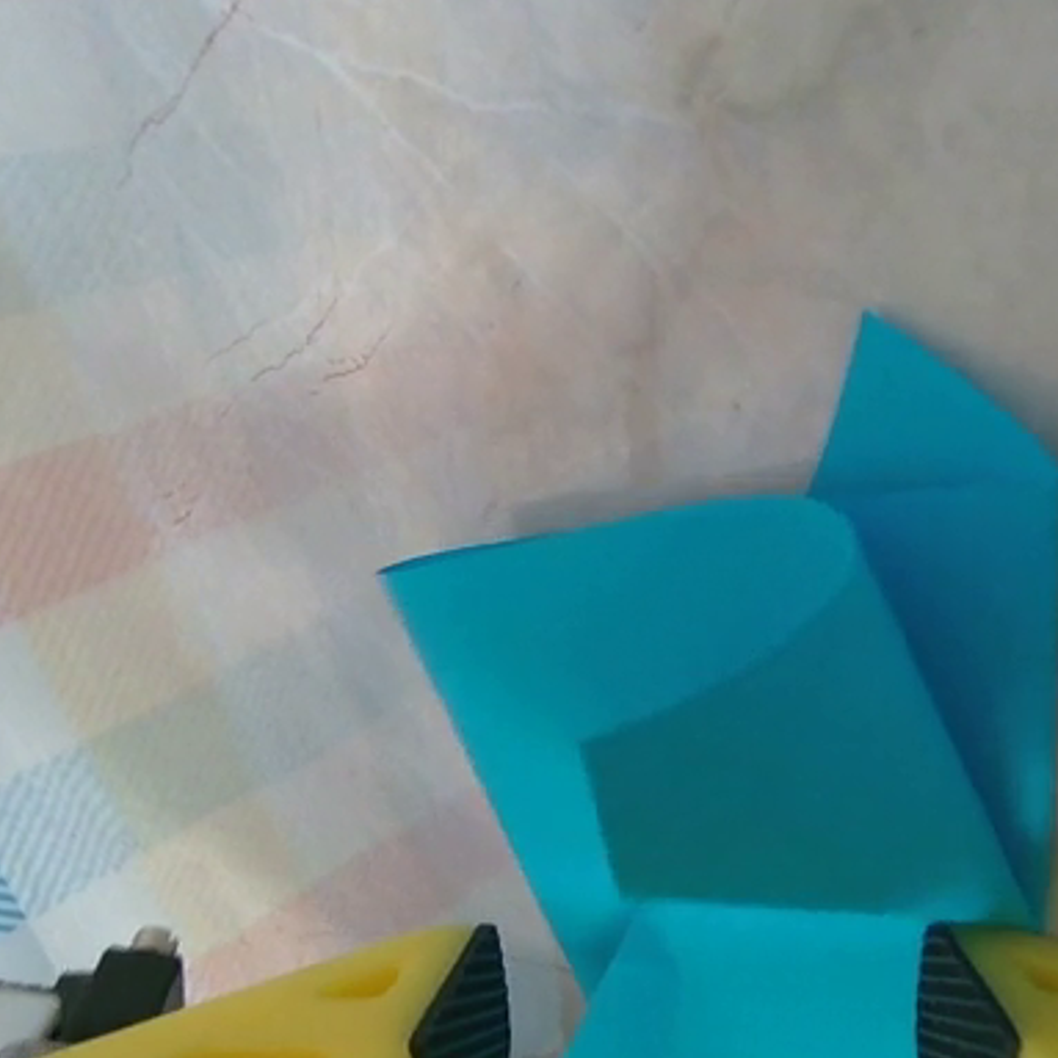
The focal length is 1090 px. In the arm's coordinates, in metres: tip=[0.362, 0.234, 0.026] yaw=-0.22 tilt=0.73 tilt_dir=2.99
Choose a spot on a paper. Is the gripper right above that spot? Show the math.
Paper: pixel (791, 733)
Where the gripper would land: (789, 907)
Error right in the picture ≈ 0.000 m
Error up in the picture ≈ 0.019 m
Picture right, in the arm's axes = (cos(yaw), sin(yaw)) = (cos(-0.22), sin(-0.22)) = (0.976, -0.218)
Picture up, in the arm's axes = (-sin(yaw), cos(yaw)) = (0.218, 0.976)
Move = error right * picture right + error up * picture up = 0.000 * (0.976, -0.218) + 0.019 * (0.218, 0.976) = (0.004, 0.019) m
New position = tip + move = (0.362, 0.234) + (0.004, 0.019) = (0.366, 0.253) m
Length of the move = sqrt(0.004^2 + 0.019^2) = 0.019 m
Lined up (within 0.02 m)? 0.019 < 0.02, so yes
